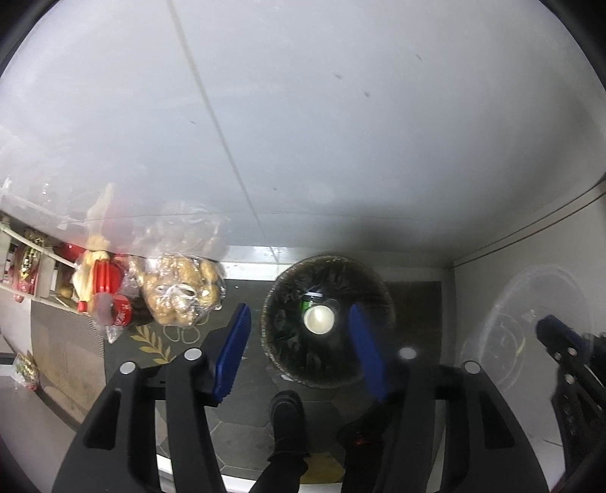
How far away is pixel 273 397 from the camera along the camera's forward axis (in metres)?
0.65

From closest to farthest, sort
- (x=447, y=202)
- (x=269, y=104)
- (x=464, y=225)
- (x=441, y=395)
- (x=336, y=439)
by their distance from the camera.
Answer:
(x=441, y=395)
(x=269, y=104)
(x=447, y=202)
(x=464, y=225)
(x=336, y=439)

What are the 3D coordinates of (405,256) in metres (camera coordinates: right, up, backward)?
(0.306, -0.008, -0.619)

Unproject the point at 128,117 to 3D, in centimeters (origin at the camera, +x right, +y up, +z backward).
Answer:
(-16.2, 12.9, -14.7)

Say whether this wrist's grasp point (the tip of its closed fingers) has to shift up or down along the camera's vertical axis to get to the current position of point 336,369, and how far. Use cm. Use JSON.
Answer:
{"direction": "down", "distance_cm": 21.4}

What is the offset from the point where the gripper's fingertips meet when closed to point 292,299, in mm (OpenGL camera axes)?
(-16, -68, -385)

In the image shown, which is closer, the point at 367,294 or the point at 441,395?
the point at 441,395

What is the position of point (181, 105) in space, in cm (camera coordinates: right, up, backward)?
(-10.1, 12.7, -15.1)

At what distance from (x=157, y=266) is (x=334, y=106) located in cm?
75.4

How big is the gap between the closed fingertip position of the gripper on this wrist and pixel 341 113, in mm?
161

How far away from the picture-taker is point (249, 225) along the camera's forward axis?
0.44 metres

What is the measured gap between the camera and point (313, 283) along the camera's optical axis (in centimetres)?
52.0

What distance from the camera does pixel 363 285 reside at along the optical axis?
491mm

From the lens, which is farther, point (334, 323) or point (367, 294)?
point (334, 323)

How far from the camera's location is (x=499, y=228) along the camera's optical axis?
1.181 ft

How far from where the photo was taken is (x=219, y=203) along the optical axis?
34.3 cm

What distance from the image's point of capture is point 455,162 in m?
0.20

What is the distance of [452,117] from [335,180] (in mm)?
161

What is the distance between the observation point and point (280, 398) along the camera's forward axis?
0.63 metres

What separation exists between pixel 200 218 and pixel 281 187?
0.623ft

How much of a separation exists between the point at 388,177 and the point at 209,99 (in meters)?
0.21

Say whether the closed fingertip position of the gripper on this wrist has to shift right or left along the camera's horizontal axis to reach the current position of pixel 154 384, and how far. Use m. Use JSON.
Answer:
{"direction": "left", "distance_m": 0.052}

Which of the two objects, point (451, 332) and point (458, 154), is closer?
point (458, 154)

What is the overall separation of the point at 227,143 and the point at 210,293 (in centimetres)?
56.5

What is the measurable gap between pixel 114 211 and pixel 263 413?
2.363 feet

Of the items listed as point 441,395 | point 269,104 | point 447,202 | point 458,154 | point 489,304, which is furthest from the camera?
point 489,304

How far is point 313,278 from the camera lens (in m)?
0.51
